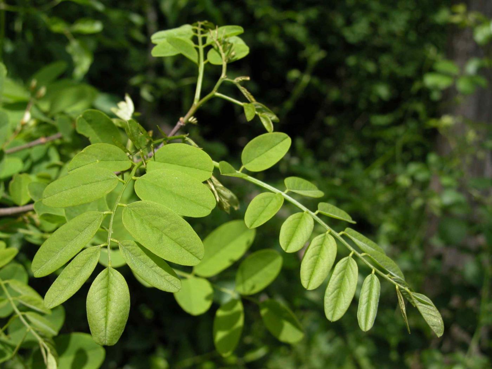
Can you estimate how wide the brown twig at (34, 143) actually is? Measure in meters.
0.003 m

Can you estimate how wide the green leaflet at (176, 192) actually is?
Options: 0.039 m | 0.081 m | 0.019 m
0.019 m

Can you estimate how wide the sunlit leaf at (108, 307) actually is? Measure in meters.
0.020 m

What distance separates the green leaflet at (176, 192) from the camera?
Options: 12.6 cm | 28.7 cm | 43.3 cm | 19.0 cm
28.7 cm

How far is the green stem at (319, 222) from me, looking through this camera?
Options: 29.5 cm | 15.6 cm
29.5 cm

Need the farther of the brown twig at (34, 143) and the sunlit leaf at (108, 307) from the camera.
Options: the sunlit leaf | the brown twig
the brown twig

